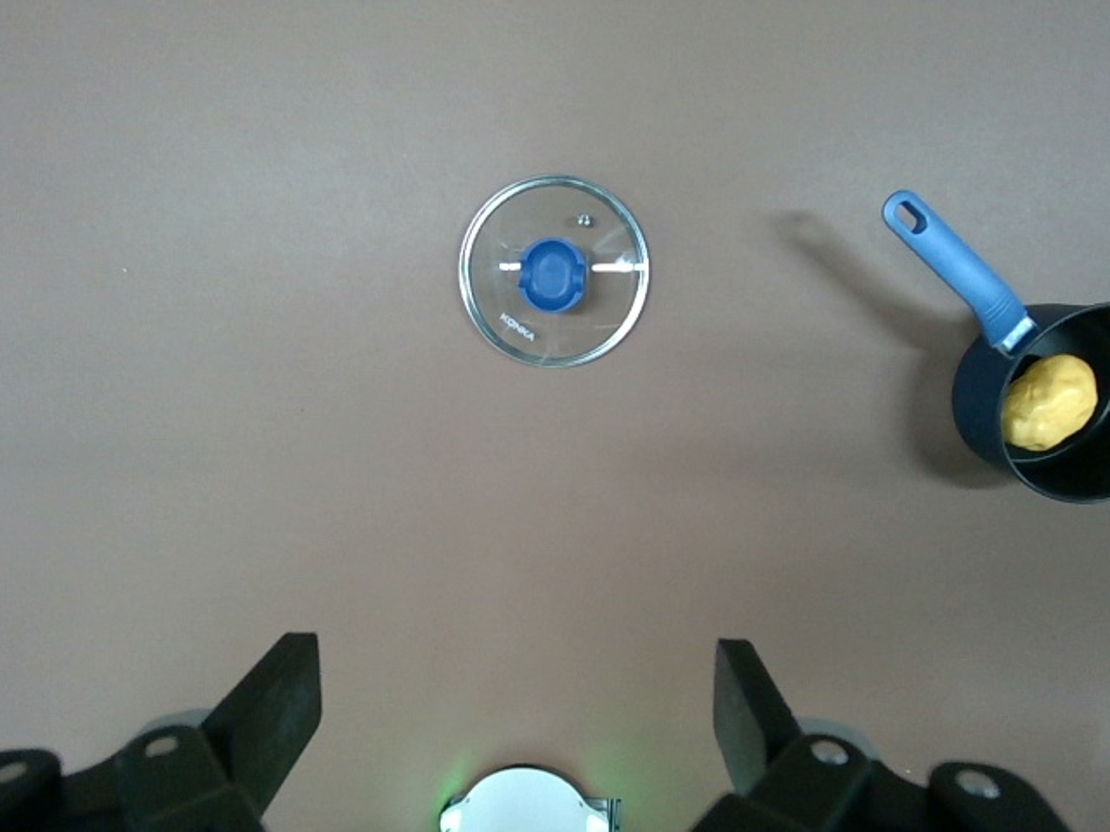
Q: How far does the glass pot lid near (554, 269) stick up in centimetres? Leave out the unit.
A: 6.1
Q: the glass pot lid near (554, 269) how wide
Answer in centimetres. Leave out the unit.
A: 17.2
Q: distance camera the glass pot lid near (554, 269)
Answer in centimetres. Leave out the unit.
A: 56.2
